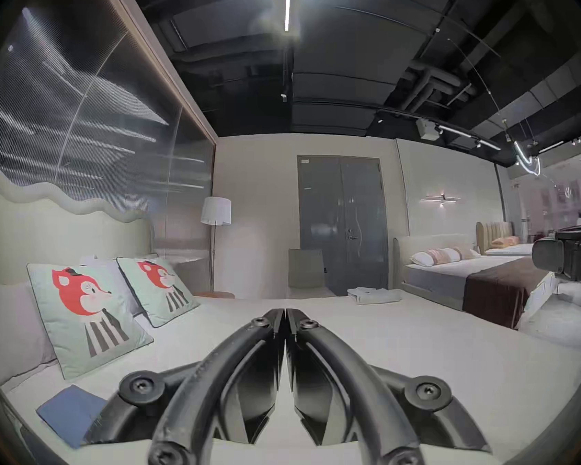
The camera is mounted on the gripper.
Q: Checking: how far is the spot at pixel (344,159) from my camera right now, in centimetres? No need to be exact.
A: 305 centimetres or so.
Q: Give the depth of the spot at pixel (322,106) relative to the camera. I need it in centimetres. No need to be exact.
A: About 239 centimetres.
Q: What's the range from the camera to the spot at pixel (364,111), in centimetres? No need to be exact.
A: It's about 239 centimetres away.
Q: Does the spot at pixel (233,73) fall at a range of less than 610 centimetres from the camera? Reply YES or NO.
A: YES.
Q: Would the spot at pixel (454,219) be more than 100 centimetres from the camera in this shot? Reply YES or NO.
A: YES.
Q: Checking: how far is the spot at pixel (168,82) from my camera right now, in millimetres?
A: I'd say 1376 millimetres.
